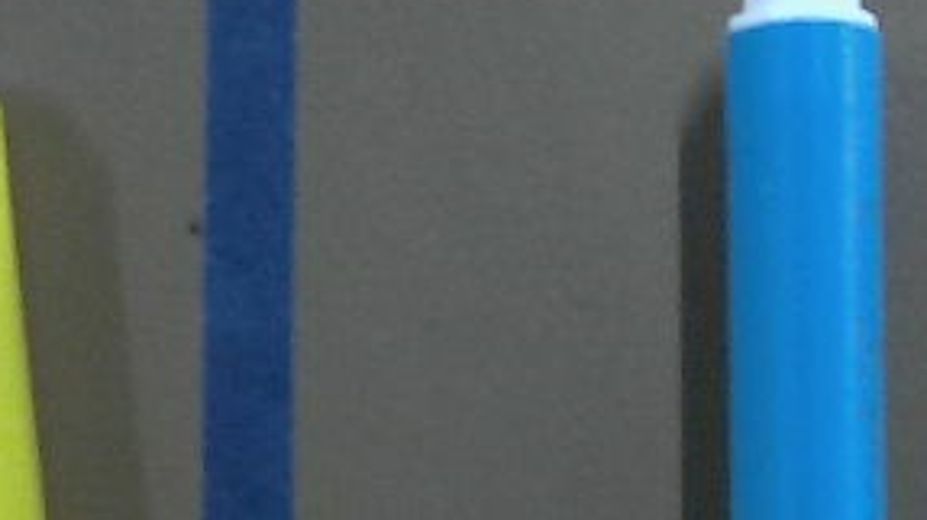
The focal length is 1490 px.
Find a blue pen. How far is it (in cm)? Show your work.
Position in the image: (805, 43)
Edge pixels: (733, 479), (882, 477)
Apparent span = √((882 − 733)² + (479 − 477)²) = 149 px
Physical span ≈ 1.4 cm
Distance = focal length × physical span ÷ apparent span = 1490 × 1.4 ÷ 149 = 14.0 cm
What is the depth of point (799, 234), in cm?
14.3
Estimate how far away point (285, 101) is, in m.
0.17
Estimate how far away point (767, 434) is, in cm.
14.4
